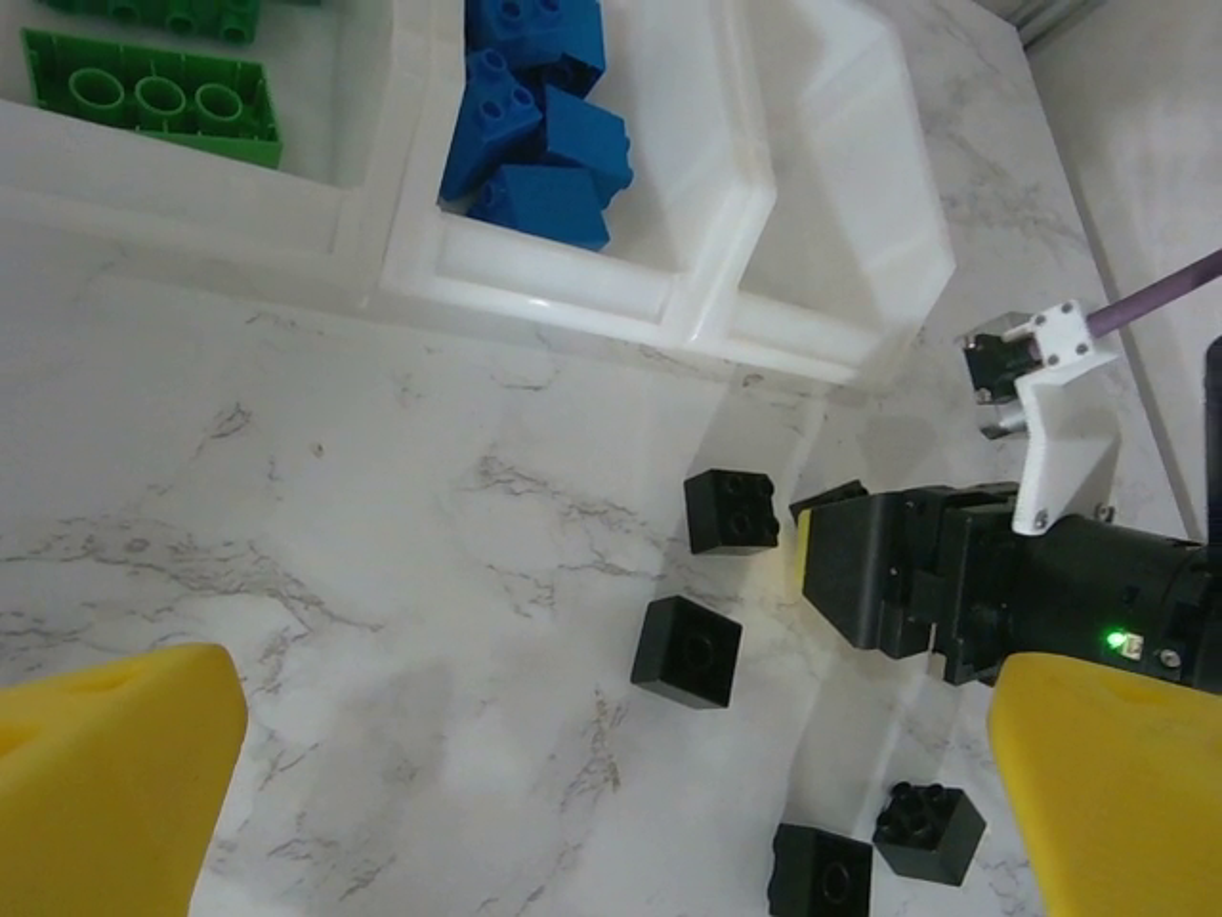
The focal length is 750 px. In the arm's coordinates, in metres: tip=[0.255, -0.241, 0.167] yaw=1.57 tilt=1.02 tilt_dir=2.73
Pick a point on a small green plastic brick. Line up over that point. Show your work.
Small green plastic brick: pixel (193, 100)
Spot straight below the gripper: (329, 719)
Gap right in the picture ≈ -0.074 m
Gap up in the picture ≈ 0.183 m
Picture right, in the arm's axes = (cos(yaw), sin(yaw)) = (cos(1.57), sin(1.57)) = (0.001, 1.000)
Picture up, in the arm's axes = (-sin(yaw), cos(yaw)) = (-1.000, 0.001)
Move = gap right × picture right + gap up × picture up = -0.074 × (0.001, 1.000) + 0.183 × (-1.000, 0.001) = (-0.183, -0.074) m
Goal = tip + move = (0.255, -0.241) + (-0.183, -0.074) = (0.072, -0.315) m
Length of the move = √((-0.183)² + (-0.074)²) = 0.197 m
Lined up before the move (within 0.02 m)? 0.197 ≥ 0.02, so no
